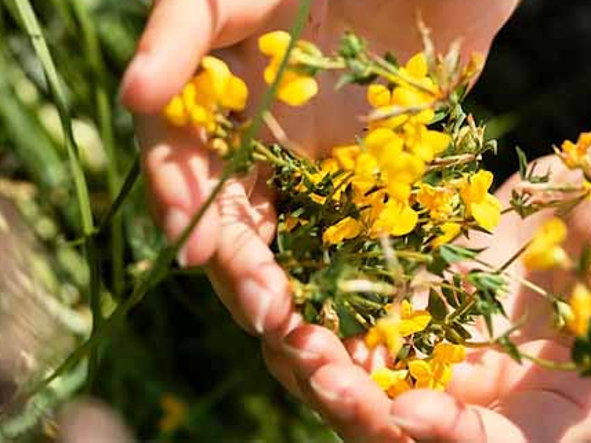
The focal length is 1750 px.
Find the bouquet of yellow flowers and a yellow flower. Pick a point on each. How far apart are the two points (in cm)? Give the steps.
Bouquet of yellow flowers: at (425, 214), depth ≈ 56.2 cm
Yellow flower: at (207, 97), depth ≈ 52.0 cm
Difference across the image ≈ 7.5 cm
Depth difference = 56.2 − 52.0 = 4.2 cm
Straight-line distance = √(difference across the image² + depth difference²) = √(7.5² + 4.2²) = 8.6 cm
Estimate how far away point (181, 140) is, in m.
0.529
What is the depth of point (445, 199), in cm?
55.2
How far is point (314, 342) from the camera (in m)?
0.546
